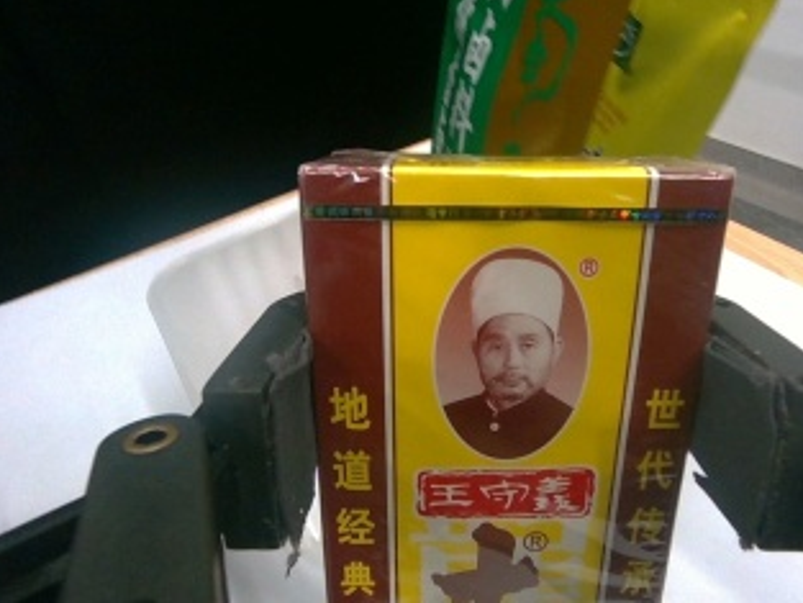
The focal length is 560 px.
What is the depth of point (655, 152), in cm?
19.6
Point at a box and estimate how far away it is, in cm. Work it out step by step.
Pixel: (511, 275)
Opposite edges: (314, 375), (699, 375)
Size in the image = 699 - 314 = 385 px
Actual size ≈ 5.5 cm
Distance from the camera = focal length * actual size / size in the image = 560 * 5.5 / 385 = 8.0 cm
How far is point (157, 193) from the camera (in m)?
1.19
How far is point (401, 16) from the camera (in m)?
1.29
